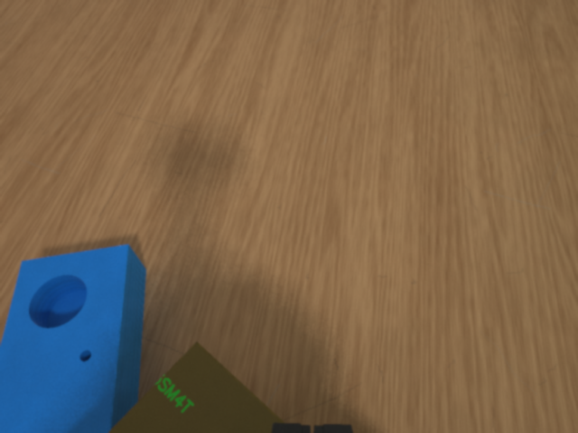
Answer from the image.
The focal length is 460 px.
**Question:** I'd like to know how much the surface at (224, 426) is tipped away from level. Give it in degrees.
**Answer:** 0

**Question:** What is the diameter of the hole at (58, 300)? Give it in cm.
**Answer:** 2.7

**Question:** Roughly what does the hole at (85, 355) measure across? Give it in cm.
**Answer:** 0.5

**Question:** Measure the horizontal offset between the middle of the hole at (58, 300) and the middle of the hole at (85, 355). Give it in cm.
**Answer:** 3.3

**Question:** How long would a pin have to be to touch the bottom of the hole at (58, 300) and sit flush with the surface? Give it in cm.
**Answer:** 1.6

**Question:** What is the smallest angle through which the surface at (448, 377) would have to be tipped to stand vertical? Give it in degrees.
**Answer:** 90

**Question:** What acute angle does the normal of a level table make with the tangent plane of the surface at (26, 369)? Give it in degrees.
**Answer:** 90

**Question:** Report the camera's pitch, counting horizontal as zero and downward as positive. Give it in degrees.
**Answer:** 54

